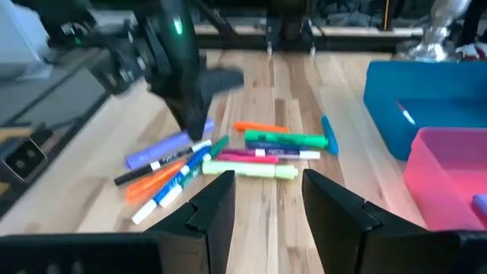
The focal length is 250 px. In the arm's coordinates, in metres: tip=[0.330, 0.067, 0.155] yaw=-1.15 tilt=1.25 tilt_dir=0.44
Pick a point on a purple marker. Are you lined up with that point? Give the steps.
Purple marker: at (178, 140)
Going straight down, the gripper lands: below the image
Gap right in the image ≈ -0.123 m
Gap up in the image ≈ 0.208 m
Image right, in the arm's axes = (cos(yaw), sin(yaw)) = (cos(-1.15), sin(-1.15)) = (0.408, -0.913)
Image up, in the arm's axes = (-sin(yaw), cos(yaw)) = (0.913, 0.408)
Move = gap right × image right + gap up × image up = -0.123 × (0.408, -0.913) + 0.208 × (0.913, 0.408) = (0.140, 0.197) m
New position = tip + move = (0.330, 0.067) + (0.140, 0.197) = (0.470, 0.264) m
Length of the move = √(0.140² + 0.197²) = 0.242 m
Lined up (within 0.02 m)? 0.242 ≥ 0.02, so no
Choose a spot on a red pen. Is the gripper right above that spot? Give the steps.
Red pen: at (224, 157)
Going straight down, the gripper lands: below the image
Gap right in the image ≈ -0.052 m
Gap up in the image ≈ 0.177 m
Image right, in the arm's axes = (cos(yaw), sin(yaw)) = (cos(-1.15), sin(-1.15)) = (0.408, -0.913)
Image up, in the arm's axes = (-sin(yaw), cos(yaw)) = (0.913, 0.408)
Move = gap right × image right + gap up × image up = -0.052 × (0.408, -0.913) + 0.177 × (0.913, 0.408) = (0.140, 0.120) m
New position = tip + move = (0.330, 0.067) + (0.140, 0.120) = (0.470, 0.187) m
Length of the move = √(0.140² + 0.120²) = 0.184 m
Lined up (within 0.02 m)? 0.184 ≥ 0.02, so no
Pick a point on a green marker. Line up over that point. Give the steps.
Green marker: at (305, 140)
Going straight down, the gripper lands: below the image
Gap right in the image ≈ 0.065 m
Gap up in the image ≈ 0.203 m
Image right, in the arm's axes = (cos(yaw), sin(yaw)) = (cos(-1.15), sin(-1.15)) = (0.408, -0.913)
Image up, in the arm's axes = (-sin(yaw), cos(yaw)) = (0.913, 0.408)
Move = gap right × image right + gap up × image up = 0.065 × (0.408, -0.913) + 0.203 × (0.913, 0.408) = (0.212, 0.023) m
New position = tip + move = (0.330, 0.067) + (0.212, 0.023) = (0.542, 0.090) m
Length of the move = √(0.212² + 0.023²) = 0.213 m
Lined up already (within 0.02 m)? 0.213 ≥ 0.02, so no
